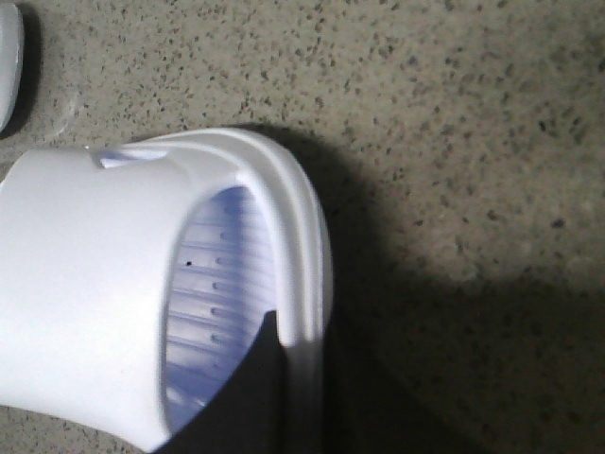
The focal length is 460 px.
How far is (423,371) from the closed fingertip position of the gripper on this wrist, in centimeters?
3.2

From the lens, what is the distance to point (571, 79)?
0.338ft

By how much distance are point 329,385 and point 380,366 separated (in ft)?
0.038

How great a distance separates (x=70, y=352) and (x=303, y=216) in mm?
77

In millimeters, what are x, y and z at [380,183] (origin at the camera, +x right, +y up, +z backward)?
(21, 10, -132)

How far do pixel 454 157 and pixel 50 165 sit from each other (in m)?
0.126

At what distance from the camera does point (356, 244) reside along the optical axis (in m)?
0.136

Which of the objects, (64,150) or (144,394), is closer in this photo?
(144,394)

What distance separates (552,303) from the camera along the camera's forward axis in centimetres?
10.4

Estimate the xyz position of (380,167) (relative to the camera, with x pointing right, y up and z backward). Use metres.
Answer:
(0.021, 0.014, -0.132)

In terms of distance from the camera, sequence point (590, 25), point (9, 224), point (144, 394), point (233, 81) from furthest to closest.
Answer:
point (233, 81)
point (9, 224)
point (144, 394)
point (590, 25)

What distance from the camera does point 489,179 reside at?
0.113 metres

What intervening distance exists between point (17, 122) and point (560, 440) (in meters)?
0.322

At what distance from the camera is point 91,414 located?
0.435 feet

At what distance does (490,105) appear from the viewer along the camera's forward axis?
11.4 cm

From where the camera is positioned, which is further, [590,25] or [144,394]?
[144,394]

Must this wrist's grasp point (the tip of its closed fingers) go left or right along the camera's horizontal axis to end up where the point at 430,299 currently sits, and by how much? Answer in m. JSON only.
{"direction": "right", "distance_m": 0.032}

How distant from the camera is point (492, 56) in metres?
0.114

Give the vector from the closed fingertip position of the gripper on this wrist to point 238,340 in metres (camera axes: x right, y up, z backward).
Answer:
(-0.022, -0.008, -0.031)

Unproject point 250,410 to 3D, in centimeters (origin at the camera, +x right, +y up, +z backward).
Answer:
(-0.9, -3.0, -7.2)

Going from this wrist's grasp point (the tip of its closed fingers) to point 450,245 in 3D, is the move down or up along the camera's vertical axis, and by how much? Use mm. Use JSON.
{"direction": "up", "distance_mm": 25}

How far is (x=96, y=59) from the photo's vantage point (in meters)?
0.233

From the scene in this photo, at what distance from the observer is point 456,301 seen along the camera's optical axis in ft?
0.386

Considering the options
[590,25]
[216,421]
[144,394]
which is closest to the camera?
[216,421]

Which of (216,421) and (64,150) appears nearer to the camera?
(216,421)

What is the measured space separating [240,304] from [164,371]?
0.111 feet

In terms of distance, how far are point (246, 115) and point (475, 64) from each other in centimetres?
8.1
